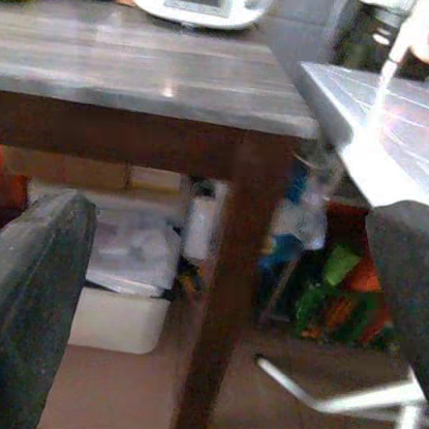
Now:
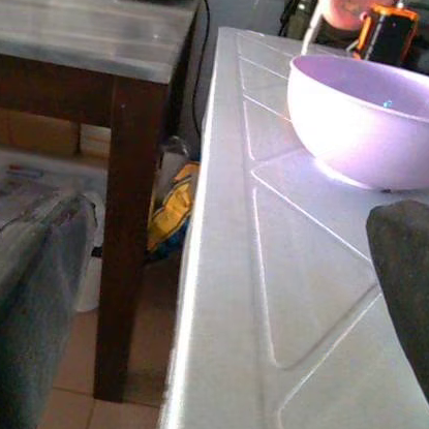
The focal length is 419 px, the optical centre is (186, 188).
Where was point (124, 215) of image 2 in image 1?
[235, 268]
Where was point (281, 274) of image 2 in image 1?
out of view
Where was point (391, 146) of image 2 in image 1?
out of view
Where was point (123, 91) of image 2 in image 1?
[260, 146]
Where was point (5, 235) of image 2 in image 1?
on the gripper
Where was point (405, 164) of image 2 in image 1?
out of view
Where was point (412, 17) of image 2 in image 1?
out of view
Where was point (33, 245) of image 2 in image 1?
on the gripper
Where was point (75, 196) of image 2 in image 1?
on the gripper
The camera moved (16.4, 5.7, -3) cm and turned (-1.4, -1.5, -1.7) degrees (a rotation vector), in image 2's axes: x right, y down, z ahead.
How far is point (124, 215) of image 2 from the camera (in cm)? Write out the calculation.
In image 1: (235, 268)
Lens distortion: small
With the camera's turn undone = (235, 268) rotated by (1.4, 1.5, 1.7) degrees = (244, 259)
Shift in x = 244 - 124 = 120 px
Pixels from centre = 244 - 186 = 58 px
Depth = (focal length * move right - pixels from centre * move ahead) / shift = (419 * 16.4 - 58 * (-3)) / 120 = (6871.6 - (-174)) / 120 = 7045.6 / 120 = 58.7 cm
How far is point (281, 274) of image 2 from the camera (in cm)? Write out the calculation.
In image 1: out of view, so can't triangulate
Depth by eye ≈ 18.8 cm
